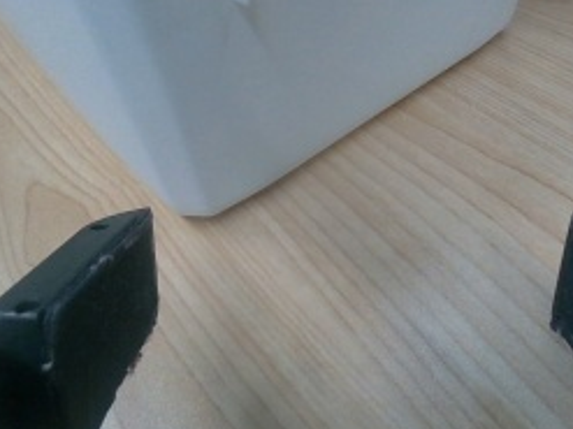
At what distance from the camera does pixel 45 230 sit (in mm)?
163

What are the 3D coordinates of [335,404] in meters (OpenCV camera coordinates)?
(0.012, 0.045, 0.119)

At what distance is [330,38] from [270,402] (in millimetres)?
94

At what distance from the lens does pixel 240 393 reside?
0.405ft

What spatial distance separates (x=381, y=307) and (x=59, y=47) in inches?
4.55

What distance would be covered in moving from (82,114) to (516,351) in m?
0.165

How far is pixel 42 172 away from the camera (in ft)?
0.590

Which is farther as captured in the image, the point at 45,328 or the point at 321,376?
the point at 321,376

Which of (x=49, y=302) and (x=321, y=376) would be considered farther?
(x=321, y=376)

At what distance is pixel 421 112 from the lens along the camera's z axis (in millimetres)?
179

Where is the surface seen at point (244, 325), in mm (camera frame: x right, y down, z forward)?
(-11, 30, 135)

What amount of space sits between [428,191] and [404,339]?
0.051m

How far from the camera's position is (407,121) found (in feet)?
0.579

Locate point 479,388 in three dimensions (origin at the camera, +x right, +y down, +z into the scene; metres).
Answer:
(0.046, 0.041, 0.118)

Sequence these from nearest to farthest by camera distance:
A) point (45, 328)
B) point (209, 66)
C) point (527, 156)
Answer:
point (45, 328)
point (209, 66)
point (527, 156)

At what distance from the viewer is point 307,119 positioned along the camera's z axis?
0.149 metres

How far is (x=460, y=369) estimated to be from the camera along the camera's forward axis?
0.397 ft

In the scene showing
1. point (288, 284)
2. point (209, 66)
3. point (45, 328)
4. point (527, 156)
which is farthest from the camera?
point (527, 156)

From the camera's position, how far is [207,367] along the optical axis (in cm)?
12.8

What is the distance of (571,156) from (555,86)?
36 mm

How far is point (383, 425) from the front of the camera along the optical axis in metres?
0.115

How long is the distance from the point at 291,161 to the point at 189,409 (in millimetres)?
76
